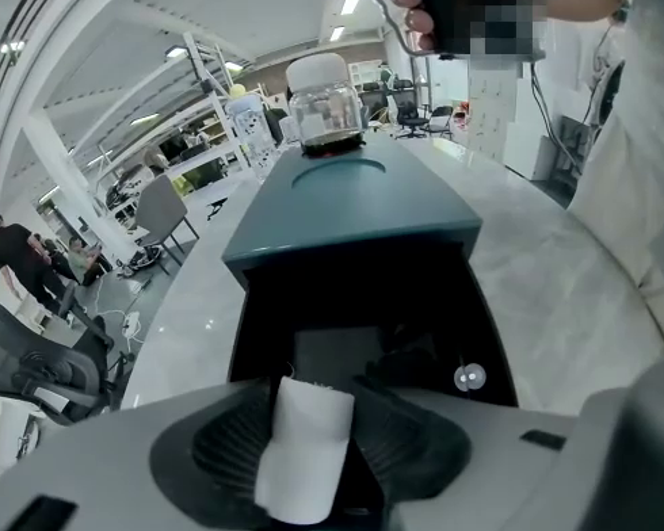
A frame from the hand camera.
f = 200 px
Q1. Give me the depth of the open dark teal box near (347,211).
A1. About 5 inches from the camera.

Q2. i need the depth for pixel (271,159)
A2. 18 inches or so.

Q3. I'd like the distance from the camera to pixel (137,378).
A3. Roughly 6 inches from the viewpoint.

